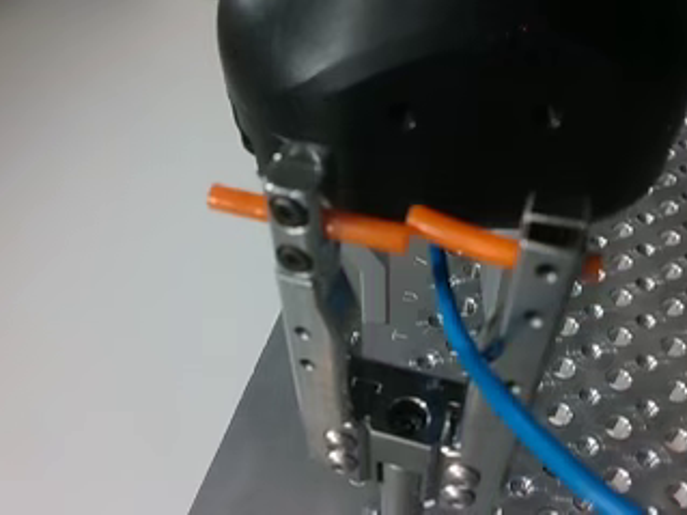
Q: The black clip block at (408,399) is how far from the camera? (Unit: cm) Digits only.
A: 9.7
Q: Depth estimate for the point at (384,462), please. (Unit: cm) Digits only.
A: 10.2
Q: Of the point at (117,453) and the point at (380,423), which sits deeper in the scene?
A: point at (117,453)
